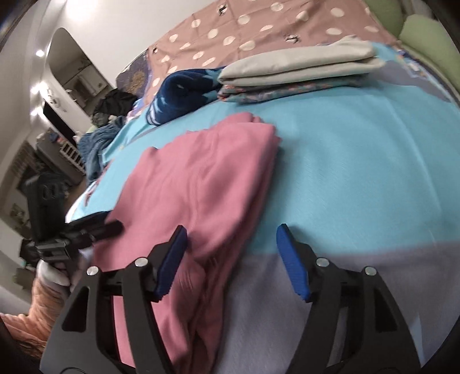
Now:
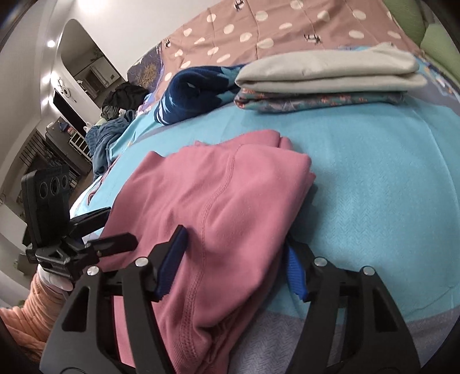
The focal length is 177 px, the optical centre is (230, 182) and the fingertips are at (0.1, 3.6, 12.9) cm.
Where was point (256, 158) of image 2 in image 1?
[233, 132]
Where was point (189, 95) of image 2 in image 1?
[179, 95]
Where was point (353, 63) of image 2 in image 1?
[315, 55]
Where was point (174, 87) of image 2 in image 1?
[165, 89]
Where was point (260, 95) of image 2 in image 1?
[239, 89]
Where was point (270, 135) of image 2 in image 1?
[245, 115]
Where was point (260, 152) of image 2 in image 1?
[237, 126]
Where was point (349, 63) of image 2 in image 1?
[312, 56]
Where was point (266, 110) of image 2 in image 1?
[244, 101]
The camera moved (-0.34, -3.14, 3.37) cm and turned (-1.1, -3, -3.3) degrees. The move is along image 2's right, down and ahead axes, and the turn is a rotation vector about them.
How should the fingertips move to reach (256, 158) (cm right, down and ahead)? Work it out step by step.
Same point in image 1: (233, 132)
Lens distortion: small
Corrected for the turn = (233, 132) rotated by (1.1, 3, 3.3) degrees = (245, 129)
Disparity in y = 129 - 158 = -29 px
Pixels from centre = 129 - 182 = -53 px
Depth = (focal length × move down - pixels from centre × move ahead) / disparity = (177 × (-3.14) - (-53) × 3.37) / (-29) = (-555.78 - (-178.61)) / (-29) = -377.17 / (-29) = 13.0 cm
Right of the camera = (x - centre x) × depth / focal length = (256 - 230) × 13.0 / 177 = 1.9 cm
Down from the camera = (y - centre y) × depth / focal length = (158 - 182) × 13.0 / 177 = -1.8 cm
Offset = (right, down, depth) - fingertips = (1.9, -1.8, 13.0) - (0.1, 3.6, 12.9) = (1.8, -5.4, 0.1) cm
Would the fingertips close on that exact spot? no
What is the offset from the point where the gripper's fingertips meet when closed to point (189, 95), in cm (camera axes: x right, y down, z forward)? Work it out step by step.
Same point in image 1: (179, 95)
Lens distortion: too large to triangulate
Depth ≈ 27.1 cm
Right of the camera ≈ -7.1 cm
Down from the camera ≈ -14.9 cm
Offset = (right, down, depth) - fingertips = (-7.1, -14.9, 27.1) - (0.1, 3.6, 12.9) = (-7.2, -18.5, 14.2) cm
Would the fingertips close on that exact spot? no
